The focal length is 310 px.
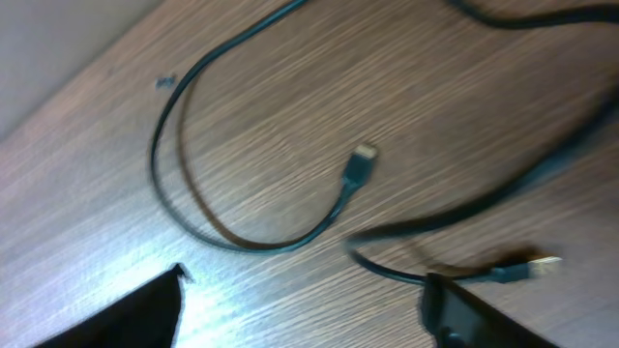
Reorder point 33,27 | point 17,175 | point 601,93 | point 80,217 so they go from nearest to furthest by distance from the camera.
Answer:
1. point 601,93
2. point 33,27
3. point 80,217
4. point 17,175

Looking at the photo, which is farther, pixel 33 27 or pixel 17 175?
pixel 17 175

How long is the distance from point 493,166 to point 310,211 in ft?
0.382

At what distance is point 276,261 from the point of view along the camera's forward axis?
21.9 centimetres

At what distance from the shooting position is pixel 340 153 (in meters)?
0.211

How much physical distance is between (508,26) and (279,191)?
177 millimetres

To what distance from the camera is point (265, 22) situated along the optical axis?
0.227 m

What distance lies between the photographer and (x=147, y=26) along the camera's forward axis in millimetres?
254

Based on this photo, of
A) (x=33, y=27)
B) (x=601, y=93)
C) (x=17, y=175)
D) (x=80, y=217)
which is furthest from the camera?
(x=17, y=175)

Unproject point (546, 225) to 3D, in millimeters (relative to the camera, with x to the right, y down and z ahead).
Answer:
(139, 30, 179)

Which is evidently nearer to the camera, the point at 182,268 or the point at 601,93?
the point at 601,93

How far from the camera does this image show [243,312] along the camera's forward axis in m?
0.224

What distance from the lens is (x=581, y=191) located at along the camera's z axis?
175 mm

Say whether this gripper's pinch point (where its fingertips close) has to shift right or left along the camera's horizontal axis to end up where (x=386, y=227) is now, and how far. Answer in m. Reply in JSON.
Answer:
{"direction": "right", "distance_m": 0.052}

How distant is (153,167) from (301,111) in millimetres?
127

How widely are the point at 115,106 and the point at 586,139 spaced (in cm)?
33.0

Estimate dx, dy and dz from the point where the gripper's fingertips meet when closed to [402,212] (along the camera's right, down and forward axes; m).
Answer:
(0.062, -0.010, 0.104)

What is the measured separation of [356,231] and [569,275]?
121mm

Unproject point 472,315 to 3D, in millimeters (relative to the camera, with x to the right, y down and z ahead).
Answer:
(37, 32, 69)

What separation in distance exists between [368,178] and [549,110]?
0.366 feet

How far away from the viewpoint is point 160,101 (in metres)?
0.248

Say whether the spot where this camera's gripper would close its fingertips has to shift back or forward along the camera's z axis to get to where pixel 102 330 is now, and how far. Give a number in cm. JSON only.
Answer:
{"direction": "back", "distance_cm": 3.5}

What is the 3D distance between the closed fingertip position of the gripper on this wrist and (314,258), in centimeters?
12.0

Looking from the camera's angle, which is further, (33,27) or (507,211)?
(33,27)

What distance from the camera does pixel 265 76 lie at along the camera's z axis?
0.742 ft

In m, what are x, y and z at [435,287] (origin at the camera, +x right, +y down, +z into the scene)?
(0.036, 0.032, 0.088)

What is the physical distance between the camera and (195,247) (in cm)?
23.6
